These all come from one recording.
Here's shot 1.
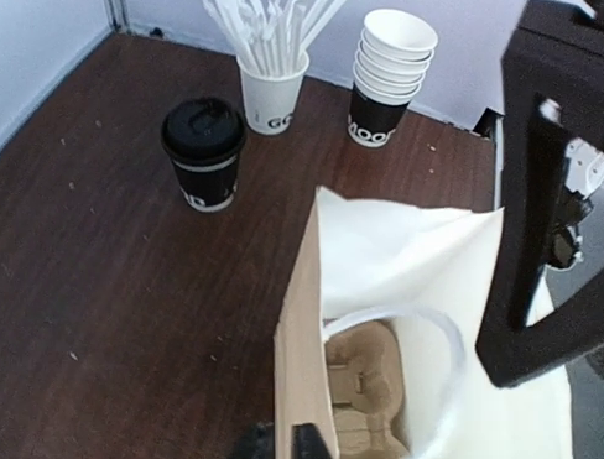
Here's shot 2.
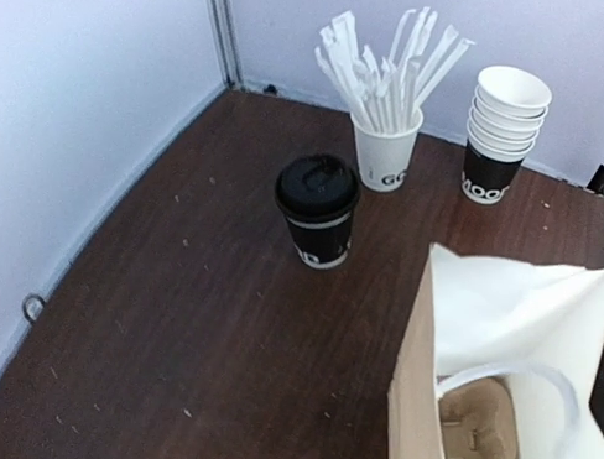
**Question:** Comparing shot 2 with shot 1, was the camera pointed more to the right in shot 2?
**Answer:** no

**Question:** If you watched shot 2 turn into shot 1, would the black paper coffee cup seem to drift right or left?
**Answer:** left

